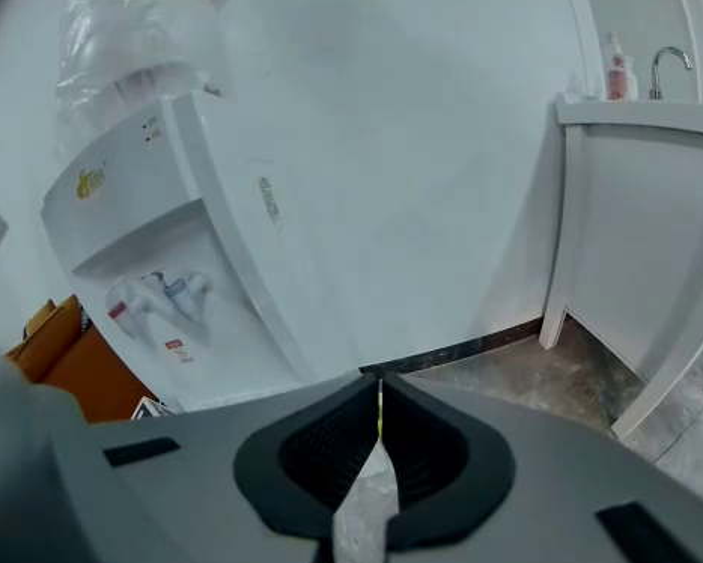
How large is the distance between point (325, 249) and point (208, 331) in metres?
0.305

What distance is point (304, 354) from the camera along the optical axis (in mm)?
268

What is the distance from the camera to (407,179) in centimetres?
43.4

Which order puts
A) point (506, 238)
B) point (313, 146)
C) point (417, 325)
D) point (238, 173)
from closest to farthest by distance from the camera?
point (238, 173) → point (313, 146) → point (506, 238) → point (417, 325)

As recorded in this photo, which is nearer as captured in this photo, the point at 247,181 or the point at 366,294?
the point at 247,181

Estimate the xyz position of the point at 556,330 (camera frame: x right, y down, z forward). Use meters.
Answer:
(0.677, 0.177, 0.576)

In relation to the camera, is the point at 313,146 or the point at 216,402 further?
the point at 313,146

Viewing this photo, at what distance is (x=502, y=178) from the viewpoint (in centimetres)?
42.0

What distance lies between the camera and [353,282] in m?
0.552

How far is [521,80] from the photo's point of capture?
0.307 metres

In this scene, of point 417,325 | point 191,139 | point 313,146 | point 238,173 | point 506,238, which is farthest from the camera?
point 417,325

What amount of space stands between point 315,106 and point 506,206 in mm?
479

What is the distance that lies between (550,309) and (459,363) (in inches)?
14.26

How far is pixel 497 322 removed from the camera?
0.630 metres

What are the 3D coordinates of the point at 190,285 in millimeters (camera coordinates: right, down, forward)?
(-169, 5, 219)

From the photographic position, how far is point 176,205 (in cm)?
16.8

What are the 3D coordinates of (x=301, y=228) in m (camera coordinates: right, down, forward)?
(-0.109, -0.115, 0.487)

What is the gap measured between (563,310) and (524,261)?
0.784 feet

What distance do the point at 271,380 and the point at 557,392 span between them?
0.820 m

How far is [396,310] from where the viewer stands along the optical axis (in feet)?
1.952

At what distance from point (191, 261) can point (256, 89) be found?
0.367 metres

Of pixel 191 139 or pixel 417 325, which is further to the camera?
pixel 417 325

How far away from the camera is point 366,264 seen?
52.9cm
